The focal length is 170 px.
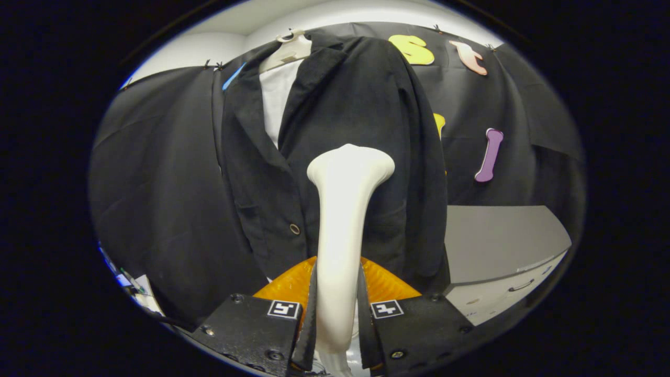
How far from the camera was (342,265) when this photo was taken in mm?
108

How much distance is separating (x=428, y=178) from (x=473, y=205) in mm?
678

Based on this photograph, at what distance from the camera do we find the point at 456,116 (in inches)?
19.72

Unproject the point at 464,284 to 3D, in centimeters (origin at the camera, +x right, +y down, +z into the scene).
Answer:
(21.4, 18.6, 18.1)

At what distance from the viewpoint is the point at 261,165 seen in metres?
0.270

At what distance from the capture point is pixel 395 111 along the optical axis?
0.654 ft

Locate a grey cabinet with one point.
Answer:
(497, 235)

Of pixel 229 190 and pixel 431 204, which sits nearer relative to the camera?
pixel 431 204

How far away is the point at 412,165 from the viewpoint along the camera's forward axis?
0.232 meters

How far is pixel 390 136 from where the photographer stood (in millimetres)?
211

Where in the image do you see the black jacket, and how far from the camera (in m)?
[335, 131], 0.223 m

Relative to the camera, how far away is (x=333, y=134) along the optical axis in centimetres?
22.5

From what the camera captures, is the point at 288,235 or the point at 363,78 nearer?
the point at 363,78

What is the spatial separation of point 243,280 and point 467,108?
5.644 feet

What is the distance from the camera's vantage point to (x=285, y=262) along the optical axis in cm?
31.3

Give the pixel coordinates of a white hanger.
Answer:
(290, 47)

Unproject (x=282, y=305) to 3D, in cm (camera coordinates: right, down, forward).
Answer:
(-2.9, 6.6, 6.2)

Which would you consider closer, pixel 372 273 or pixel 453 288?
pixel 372 273

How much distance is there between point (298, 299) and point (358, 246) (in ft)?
0.210

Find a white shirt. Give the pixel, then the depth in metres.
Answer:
[275, 99], 0.240 metres

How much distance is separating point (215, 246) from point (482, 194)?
59.73 inches
